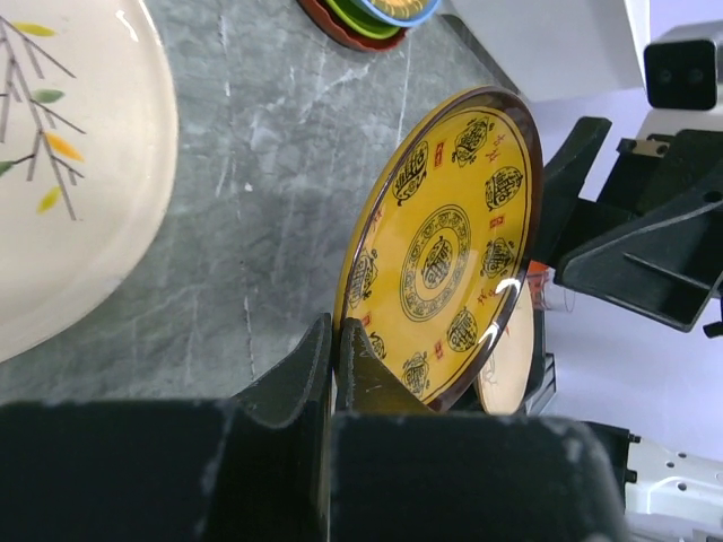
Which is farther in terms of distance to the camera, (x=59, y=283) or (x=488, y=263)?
(x=488, y=263)

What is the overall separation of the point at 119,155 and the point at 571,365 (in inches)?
30.74

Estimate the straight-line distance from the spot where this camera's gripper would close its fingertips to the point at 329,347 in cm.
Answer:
3.7

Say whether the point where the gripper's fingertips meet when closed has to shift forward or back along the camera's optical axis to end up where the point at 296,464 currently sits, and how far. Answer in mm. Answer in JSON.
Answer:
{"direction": "back", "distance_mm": 97}

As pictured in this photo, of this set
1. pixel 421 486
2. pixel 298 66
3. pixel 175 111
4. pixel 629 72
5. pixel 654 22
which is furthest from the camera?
pixel 654 22

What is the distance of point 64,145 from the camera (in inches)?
7.00

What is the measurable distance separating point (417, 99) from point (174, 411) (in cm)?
43.6

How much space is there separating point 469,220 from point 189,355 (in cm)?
15.7

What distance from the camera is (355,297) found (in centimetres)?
15.7

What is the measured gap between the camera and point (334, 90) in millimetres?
326

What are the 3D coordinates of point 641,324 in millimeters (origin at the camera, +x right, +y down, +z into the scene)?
(450, 81, 700)

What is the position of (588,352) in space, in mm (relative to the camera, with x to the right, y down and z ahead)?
(391, 135, 754)

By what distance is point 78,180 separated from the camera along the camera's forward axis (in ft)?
0.60

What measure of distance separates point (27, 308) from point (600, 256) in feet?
0.78

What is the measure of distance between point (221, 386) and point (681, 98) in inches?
12.46

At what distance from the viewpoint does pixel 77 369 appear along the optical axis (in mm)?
188

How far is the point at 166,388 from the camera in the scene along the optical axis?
0.721ft

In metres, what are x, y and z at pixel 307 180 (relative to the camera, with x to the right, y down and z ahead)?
(-0.036, -0.064, 0.303)

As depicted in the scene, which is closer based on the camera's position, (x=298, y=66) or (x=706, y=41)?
(x=706, y=41)

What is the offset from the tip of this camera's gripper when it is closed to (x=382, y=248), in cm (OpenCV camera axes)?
(1.4, -2.7, 1.7)

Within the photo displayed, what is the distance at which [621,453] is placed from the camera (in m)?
0.46

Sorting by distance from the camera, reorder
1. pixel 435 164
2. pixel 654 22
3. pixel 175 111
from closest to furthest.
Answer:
pixel 435 164 < pixel 175 111 < pixel 654 22

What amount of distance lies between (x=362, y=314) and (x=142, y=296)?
0.374 ft

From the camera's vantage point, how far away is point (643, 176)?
27.0 cm

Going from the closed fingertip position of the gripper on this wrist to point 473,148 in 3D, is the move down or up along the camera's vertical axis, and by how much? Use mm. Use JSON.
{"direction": "up", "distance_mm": 69}

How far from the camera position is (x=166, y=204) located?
206 millimetres

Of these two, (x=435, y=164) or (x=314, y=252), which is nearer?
(x=435, y=164)
